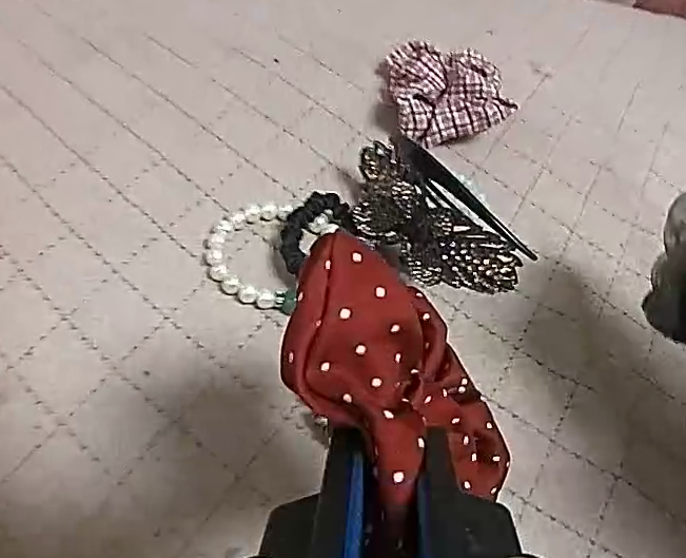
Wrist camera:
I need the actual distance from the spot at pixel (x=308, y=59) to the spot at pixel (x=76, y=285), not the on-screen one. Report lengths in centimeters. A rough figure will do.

Approximately 22 centimeters.

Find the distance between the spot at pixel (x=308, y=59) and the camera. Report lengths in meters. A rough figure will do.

I'd say 0.41 meters.

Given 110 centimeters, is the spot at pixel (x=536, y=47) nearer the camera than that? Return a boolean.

True

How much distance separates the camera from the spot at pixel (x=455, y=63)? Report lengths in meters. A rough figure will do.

The spot at pixel (x=455, y=63) sits about 0.38 meters away.

